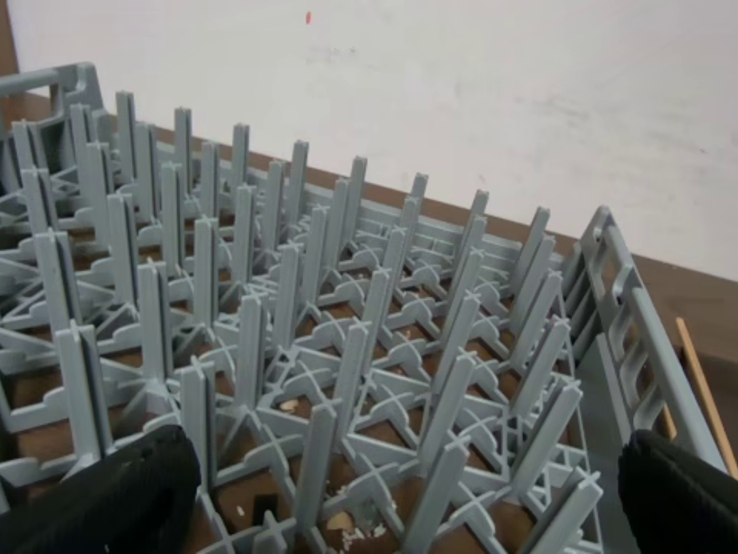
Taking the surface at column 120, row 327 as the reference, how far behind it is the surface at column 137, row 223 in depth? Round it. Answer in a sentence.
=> Behind the surface at column 120, row 327, at a greater camera distance, sits the surface at column 137, row 223, by 11 cm.
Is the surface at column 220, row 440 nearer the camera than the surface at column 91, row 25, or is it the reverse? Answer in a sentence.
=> In the depth comparison of the surface at column 220, row 440 and the surface at column 91, row 25, the closer one is the surface at column 220, row 440.
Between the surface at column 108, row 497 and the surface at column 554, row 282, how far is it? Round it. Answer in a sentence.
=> The segment joining the surface at column 554, row 282 and the surface at column 108, row 497 has a length of 30 cm.
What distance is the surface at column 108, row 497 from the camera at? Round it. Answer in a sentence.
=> The range from the camera to the surface at column 108, row 497 is 7 cm.
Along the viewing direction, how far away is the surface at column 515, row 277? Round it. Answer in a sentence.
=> The depth of the surface at column 515, row 277 is 43 cm.
